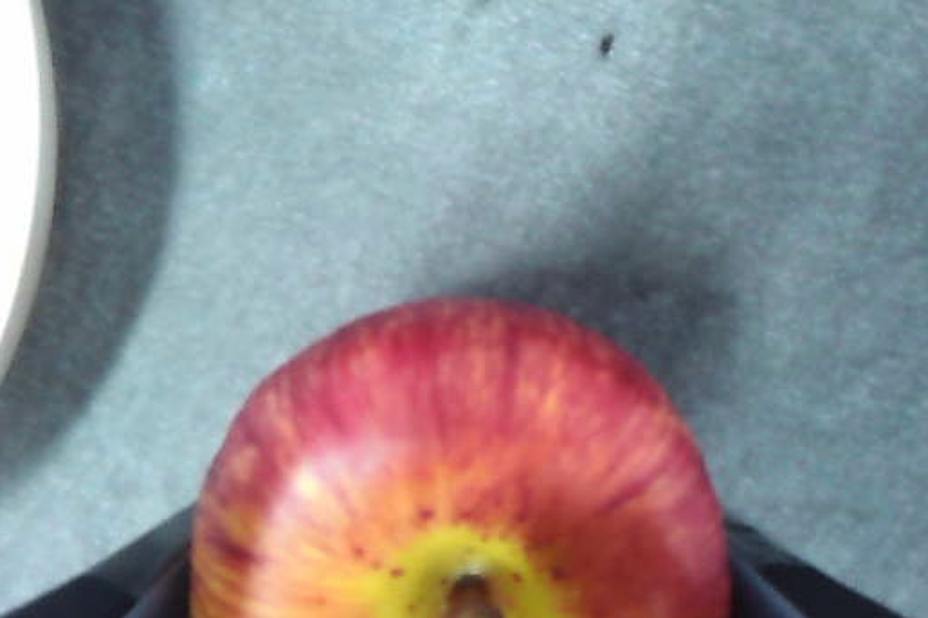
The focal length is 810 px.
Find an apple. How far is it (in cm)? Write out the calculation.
Pixel: (460, 512)
Edges: (195, 538), (725, 538)
Span in the image = 725 - 195 = 530 px
Actual span ~ 6.6 cm
Depth = focal length * actual span / span in the image = 810 * 6.6 / 530 = 10.1 cm
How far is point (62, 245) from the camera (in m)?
0.161
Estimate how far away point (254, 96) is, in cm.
15.8
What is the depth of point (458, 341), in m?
0.100
